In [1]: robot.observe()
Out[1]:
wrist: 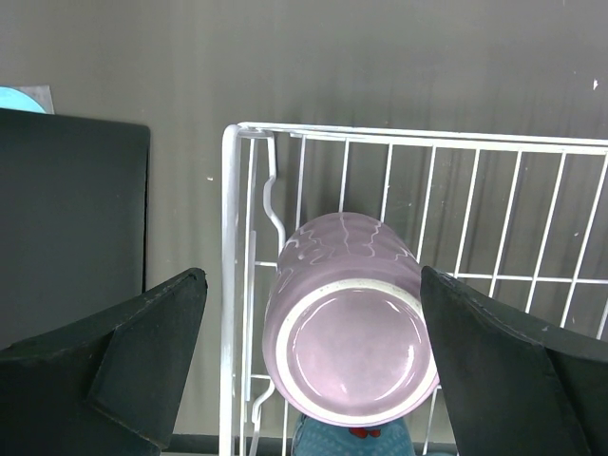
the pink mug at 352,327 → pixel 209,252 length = 0.161 m
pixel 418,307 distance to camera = 0.154 m
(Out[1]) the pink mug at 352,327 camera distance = 0.157 m
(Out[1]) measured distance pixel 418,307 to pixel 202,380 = 0.229 m
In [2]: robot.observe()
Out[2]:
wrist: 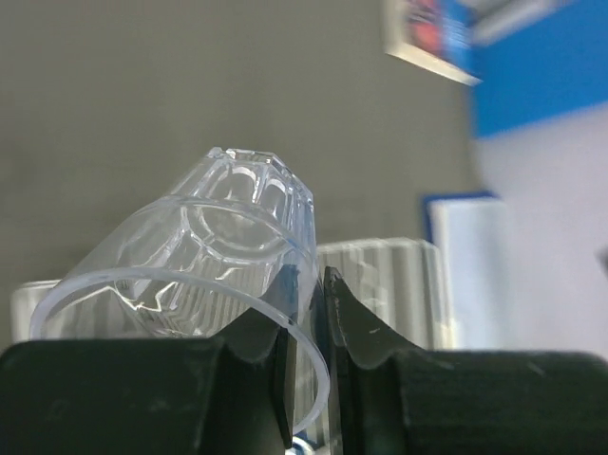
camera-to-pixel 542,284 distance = 0.729 m
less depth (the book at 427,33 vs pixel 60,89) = pixel 60,89
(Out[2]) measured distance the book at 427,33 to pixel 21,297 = 0.693 m
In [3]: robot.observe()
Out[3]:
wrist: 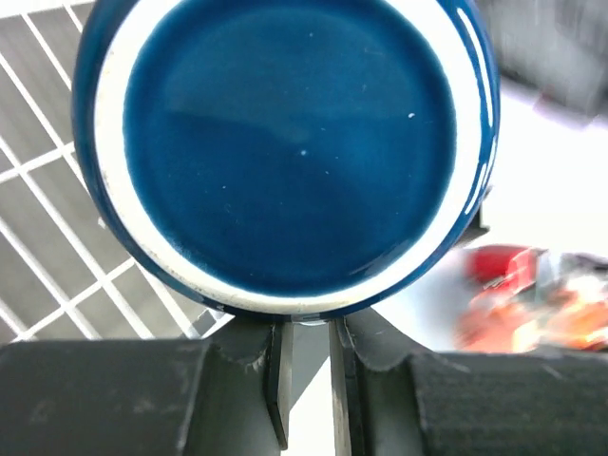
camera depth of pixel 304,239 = 0.089 m
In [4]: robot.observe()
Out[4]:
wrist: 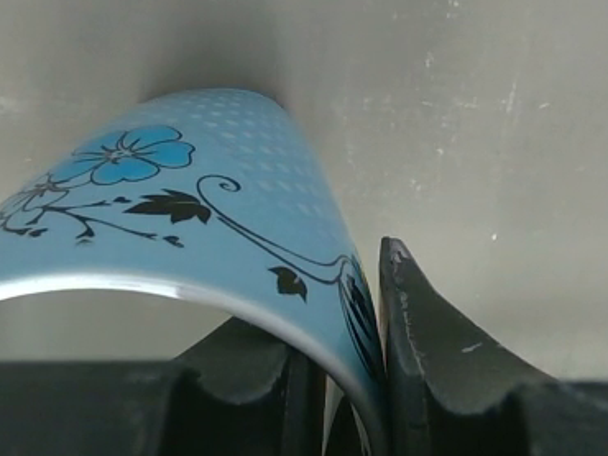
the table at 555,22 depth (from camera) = 0.176 m
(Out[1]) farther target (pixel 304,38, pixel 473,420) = pixel 304,38
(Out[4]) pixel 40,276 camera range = 0.083 m
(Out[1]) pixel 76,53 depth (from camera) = 0.253 m
